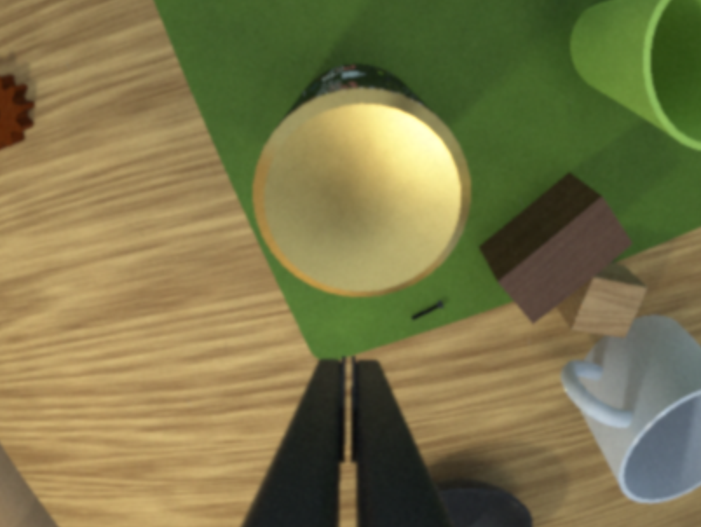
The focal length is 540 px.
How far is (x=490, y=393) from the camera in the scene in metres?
0.339

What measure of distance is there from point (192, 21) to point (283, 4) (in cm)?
4.7

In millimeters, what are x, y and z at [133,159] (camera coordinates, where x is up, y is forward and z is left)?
(55, 275, 118)

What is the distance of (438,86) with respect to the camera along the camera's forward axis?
0.852 ft

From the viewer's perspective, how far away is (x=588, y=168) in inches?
10.90

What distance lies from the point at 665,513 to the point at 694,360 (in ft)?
0.796

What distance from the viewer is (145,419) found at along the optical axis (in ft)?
1.149

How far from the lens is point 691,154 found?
0.272 m

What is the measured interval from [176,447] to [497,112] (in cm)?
30.4

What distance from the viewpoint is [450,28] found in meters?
0.247

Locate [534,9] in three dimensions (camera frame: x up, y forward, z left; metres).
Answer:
(0.127, 0.242, -0.093)

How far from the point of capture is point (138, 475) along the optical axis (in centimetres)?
37.5

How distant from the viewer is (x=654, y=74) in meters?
0.239
